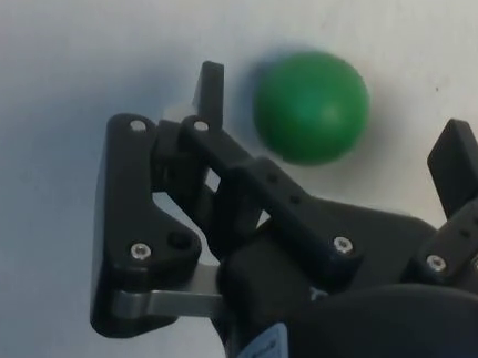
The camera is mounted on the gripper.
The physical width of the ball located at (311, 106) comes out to 43 millimeters.
